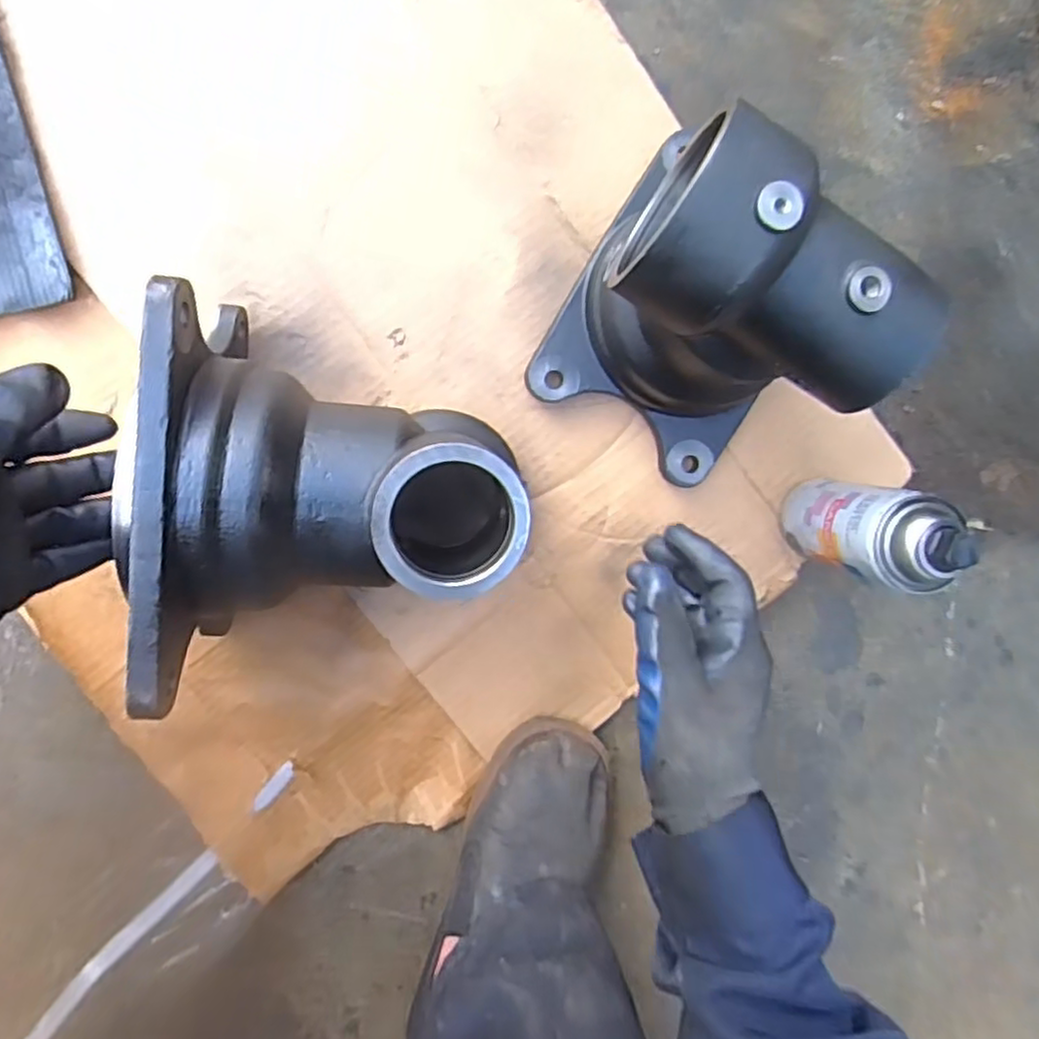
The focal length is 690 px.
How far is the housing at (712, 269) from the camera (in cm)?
40.7
